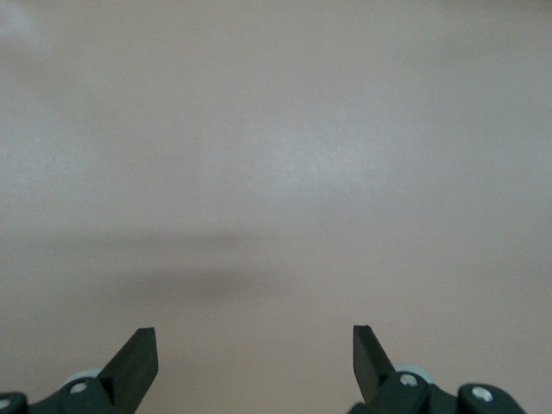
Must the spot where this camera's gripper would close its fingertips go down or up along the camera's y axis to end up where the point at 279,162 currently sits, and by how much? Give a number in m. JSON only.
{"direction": "up", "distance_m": 0.142}

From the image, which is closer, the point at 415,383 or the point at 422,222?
the point at 415,383

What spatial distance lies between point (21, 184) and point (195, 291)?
0.360 metres

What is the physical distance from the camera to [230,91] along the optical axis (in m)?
0.587

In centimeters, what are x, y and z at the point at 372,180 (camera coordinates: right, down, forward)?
(17.1, -5.0, 60.7)

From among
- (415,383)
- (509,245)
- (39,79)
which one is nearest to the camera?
(415,383)

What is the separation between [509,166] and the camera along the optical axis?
24.06 inches

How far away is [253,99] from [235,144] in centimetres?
8.5

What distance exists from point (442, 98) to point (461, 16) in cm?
14.8

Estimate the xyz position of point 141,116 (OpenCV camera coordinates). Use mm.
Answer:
(-240, -163, 584)

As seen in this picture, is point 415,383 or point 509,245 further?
point 509,245

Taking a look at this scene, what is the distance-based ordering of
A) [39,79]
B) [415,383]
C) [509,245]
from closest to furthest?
[415,383] < [39,79] < [509,245]

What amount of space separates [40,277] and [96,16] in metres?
0.468

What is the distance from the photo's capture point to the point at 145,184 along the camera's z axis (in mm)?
591

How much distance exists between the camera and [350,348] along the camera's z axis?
2.045ft

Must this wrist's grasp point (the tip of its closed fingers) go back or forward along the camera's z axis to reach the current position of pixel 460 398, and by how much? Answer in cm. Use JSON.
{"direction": "back", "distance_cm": 6.5}

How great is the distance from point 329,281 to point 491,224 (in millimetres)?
321

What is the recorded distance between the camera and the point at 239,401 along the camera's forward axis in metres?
0.620

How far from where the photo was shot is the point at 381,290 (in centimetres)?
61.9

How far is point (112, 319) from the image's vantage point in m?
0.601

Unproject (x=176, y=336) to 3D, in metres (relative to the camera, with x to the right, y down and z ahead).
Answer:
(-0.186, 0.235, 0.608)

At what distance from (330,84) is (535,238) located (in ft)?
1.568

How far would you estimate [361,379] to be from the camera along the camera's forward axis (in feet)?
0.431

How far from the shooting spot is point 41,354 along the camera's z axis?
0.597 meters

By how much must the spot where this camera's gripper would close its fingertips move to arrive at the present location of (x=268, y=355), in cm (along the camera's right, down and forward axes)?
(-0.7, 21.4, 45.4)

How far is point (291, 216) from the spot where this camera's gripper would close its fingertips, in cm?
44.5
